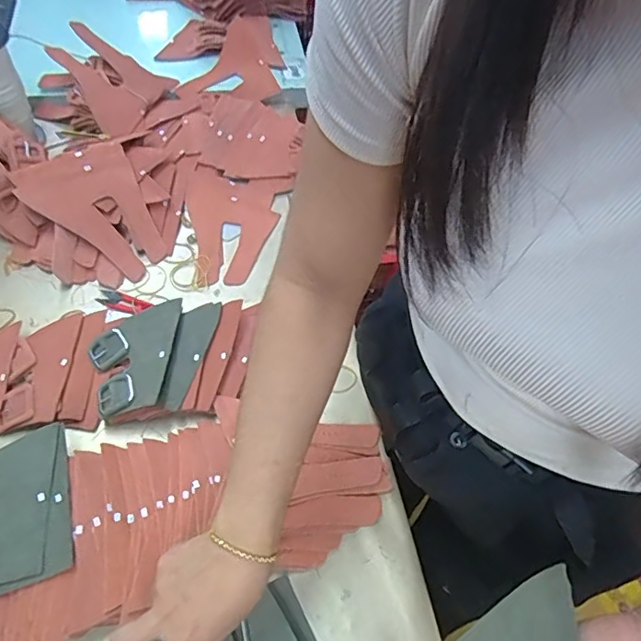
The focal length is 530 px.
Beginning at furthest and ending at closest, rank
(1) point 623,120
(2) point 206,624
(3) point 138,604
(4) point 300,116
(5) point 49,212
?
1. (4) point 300,116
2. (5) point 49,212
3. (3) point 138,604
4. (2) point 206,624
5. (1) point 623,120

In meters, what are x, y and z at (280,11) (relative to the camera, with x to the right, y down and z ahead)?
(-0.080, -0.601, 1.071)

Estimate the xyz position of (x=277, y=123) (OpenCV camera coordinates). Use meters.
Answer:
(-0.071, -0.318, 0.881)

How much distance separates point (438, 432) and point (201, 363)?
0.999 feet

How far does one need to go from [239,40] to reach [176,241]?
46.2cm

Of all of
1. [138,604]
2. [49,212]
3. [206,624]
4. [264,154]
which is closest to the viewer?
[206,624]

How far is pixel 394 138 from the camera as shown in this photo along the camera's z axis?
0.280 meters

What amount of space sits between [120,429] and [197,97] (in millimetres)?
597

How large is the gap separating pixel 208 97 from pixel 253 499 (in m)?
0.755

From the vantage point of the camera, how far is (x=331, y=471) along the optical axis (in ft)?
1.861

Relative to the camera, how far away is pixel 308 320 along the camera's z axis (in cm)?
39.4

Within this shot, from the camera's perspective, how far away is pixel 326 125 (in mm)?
292

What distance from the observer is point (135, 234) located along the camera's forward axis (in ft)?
2.473

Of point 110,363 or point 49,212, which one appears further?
point 49,212

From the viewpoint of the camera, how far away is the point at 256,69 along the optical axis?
3.181 feet

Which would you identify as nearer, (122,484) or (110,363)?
(122,484)

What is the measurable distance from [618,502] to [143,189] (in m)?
0.686

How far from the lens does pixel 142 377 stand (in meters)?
0.600

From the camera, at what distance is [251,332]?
665 mm

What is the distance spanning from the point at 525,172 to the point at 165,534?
0.444 m

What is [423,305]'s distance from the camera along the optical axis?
285mm

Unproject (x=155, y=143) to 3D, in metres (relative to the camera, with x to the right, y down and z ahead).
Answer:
(-0.257, -0.275, 0.841)
